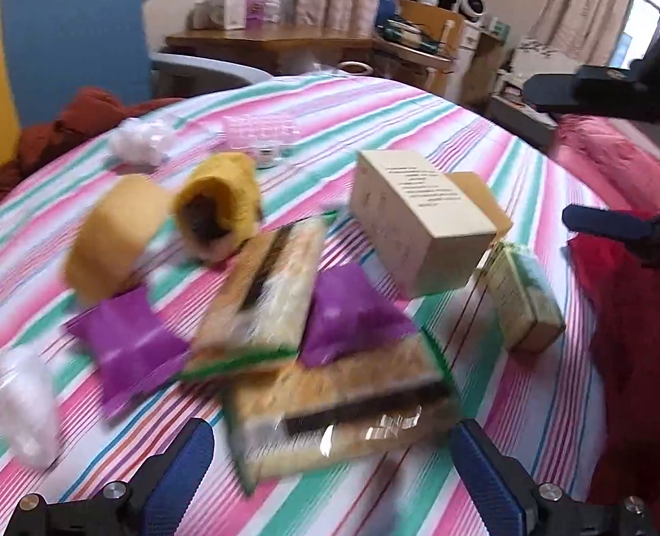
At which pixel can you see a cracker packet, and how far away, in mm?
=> (339, 408), 127 mm
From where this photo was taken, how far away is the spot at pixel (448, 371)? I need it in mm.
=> approx. 148 mm
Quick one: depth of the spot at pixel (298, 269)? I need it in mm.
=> approx. 147 mm
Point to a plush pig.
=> I don't see a plush pig.
